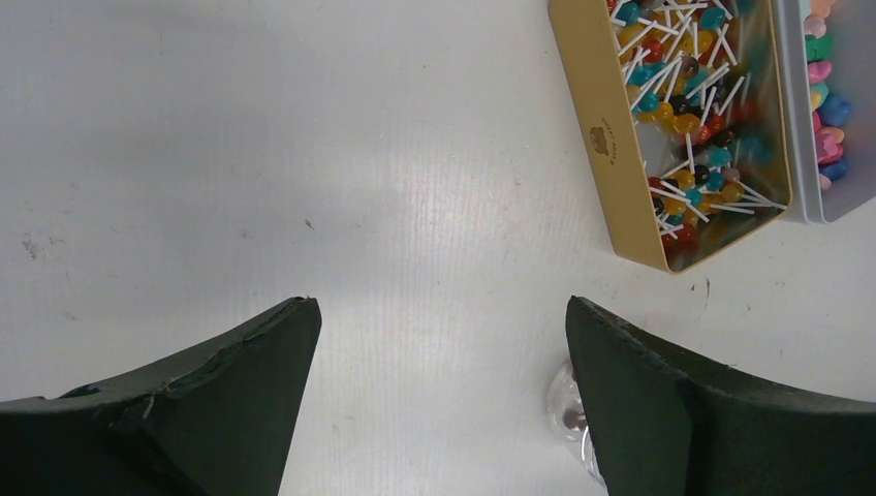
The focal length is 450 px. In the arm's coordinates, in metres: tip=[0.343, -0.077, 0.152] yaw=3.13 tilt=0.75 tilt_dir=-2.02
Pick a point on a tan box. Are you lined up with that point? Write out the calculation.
Tan box: pixel (606, 140)
Spot straight below the gripper: (363, 239)
Error right in the picture ≈ 0.147 m
Error up in the picture ≈ 0.060 m
Picture right, in the arm's axes = (cos(yaw), sin(yaw)) = (cos(3.13), sin(3.13)) = (-1.000, 0.012)
Picture up, in the arm's axes = (-sin(yaw), cos(yaw)) = (-0.012, -1.000)
Move = error right × picture right + error up × picture up = 0.147 × (-1.000, 0.012) + 0.060 × (-0.012, -1.000) = (-0.148, -0.058) m
New position = tip + move = (0.343, -0.077) + (-0.148, -0.058) = (0.195, -0.135) m
Length of the move = √((-0.148)² + (-0.058)²) = 0.159 m
Lined up (within 0.02 m)? 0.159 ≥ 0.02, so no
